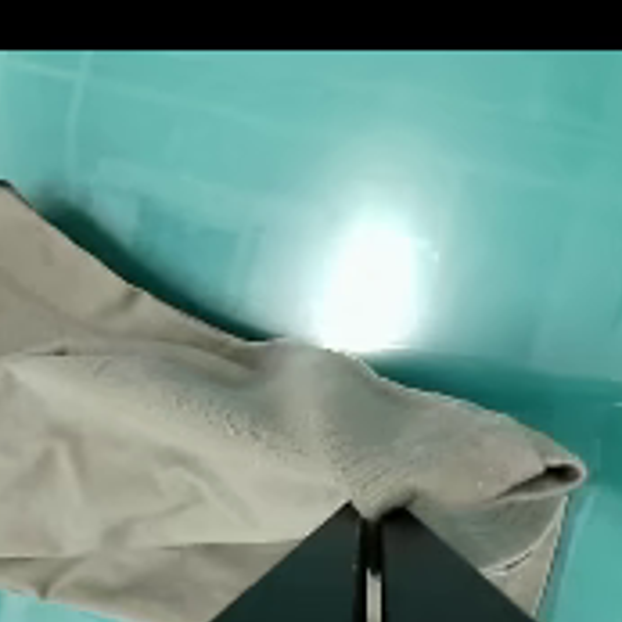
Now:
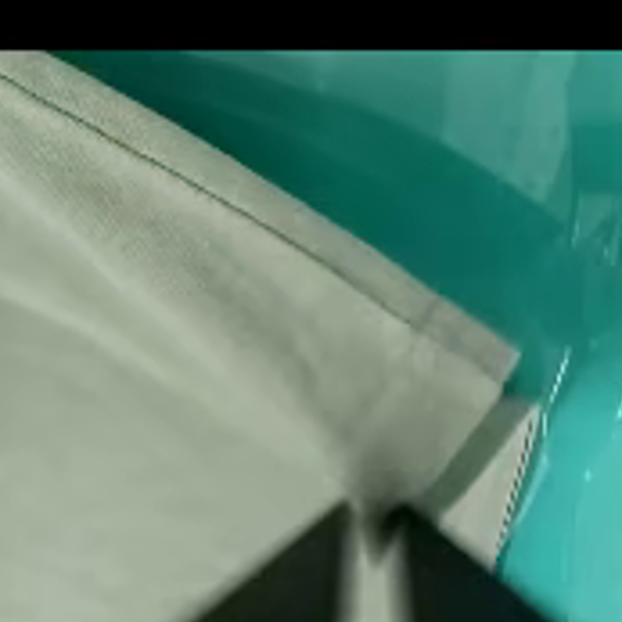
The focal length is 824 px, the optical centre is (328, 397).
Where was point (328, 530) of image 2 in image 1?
on the gripper
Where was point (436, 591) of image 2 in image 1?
on the gripper
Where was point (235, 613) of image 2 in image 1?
on the gripper
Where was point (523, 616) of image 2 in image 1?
on the gripper
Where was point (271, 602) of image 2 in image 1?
on the gripper
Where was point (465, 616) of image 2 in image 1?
on the gripper
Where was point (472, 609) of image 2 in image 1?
on the gripper
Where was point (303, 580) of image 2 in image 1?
on the gripper
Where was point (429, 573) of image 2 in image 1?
on the gripper
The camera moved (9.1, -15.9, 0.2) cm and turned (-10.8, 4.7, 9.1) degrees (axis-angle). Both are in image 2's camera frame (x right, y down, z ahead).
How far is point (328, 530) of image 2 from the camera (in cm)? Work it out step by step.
In image 1: it moves with the camera, so can't triangulate
Estimated depth ≈ 15.0 cm
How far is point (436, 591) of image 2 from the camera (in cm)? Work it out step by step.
In image 1: it moves with the camera, so can't triangulate
Estimated depth ≈ 13.0 cm
